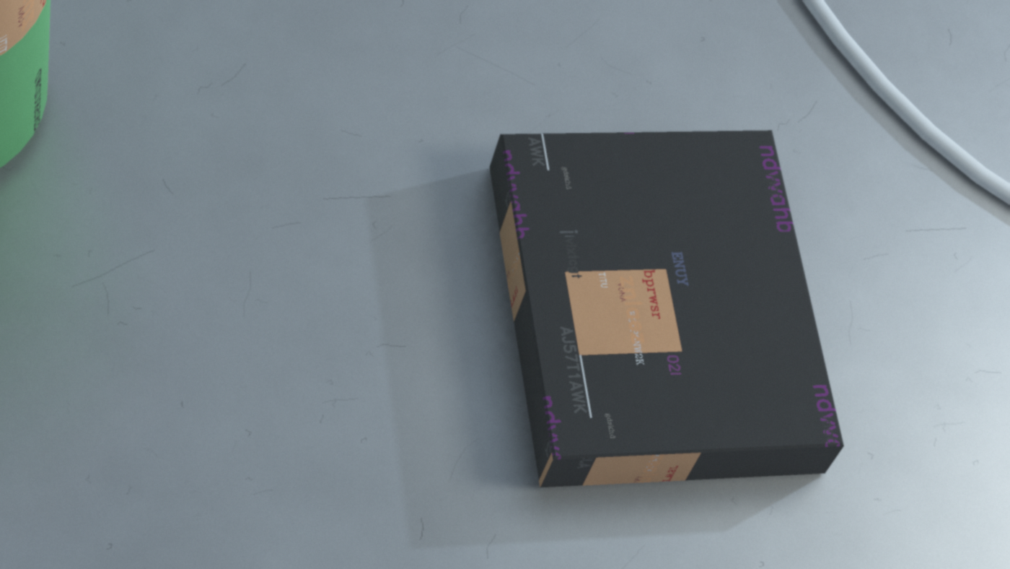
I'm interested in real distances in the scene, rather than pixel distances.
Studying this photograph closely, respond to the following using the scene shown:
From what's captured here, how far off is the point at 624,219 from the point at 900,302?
0.341 feet

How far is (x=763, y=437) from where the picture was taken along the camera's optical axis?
74.1 centimetres

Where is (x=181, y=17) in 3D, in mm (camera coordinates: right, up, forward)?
(-111, 91, 807)

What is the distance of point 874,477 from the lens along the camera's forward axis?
0.767 m

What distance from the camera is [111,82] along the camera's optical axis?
789 millimetres

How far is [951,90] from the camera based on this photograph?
854 millimetres

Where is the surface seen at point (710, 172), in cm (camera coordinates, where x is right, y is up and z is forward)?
(6.9, 3.7, 78.9)

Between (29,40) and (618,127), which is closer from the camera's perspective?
(29,40)

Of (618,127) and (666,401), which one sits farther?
(618,127)

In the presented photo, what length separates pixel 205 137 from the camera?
2.575ft

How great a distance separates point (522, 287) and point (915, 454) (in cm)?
14.1

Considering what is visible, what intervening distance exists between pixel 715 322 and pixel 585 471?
6.7cm

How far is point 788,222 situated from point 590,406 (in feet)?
0.335

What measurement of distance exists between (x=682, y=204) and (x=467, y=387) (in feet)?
0.312

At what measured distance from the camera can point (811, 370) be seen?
0.757 m

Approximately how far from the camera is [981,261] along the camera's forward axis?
32.21 inches

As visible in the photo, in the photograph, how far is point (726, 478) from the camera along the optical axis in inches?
29.75

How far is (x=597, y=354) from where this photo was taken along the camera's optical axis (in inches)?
29.34

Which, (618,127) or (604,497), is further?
(618,127)

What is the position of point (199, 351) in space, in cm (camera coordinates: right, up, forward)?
(-9.6, -2.1, 74.5)

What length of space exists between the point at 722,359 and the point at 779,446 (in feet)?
0.112
